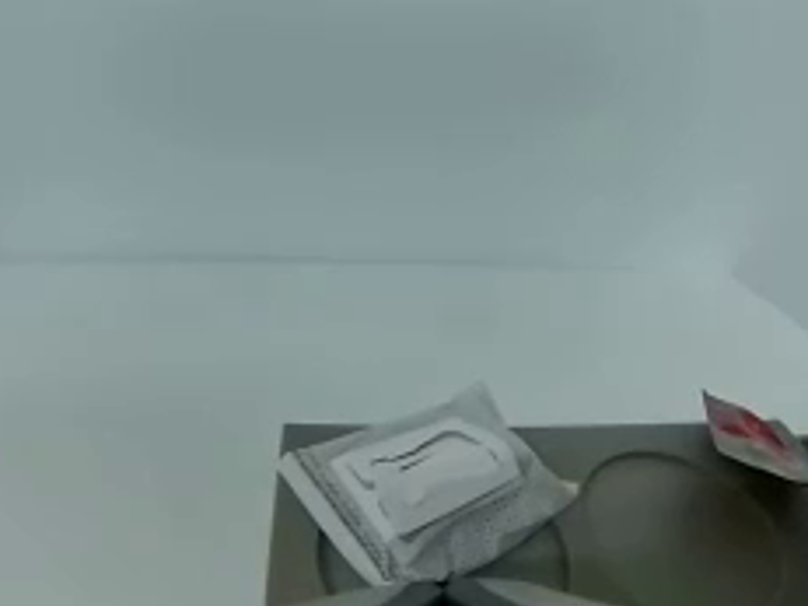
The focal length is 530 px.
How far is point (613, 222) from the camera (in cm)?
52.9
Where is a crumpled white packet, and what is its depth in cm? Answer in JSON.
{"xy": [428, 488], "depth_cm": 15.8}
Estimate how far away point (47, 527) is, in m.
0.205
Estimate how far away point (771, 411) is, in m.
0.373
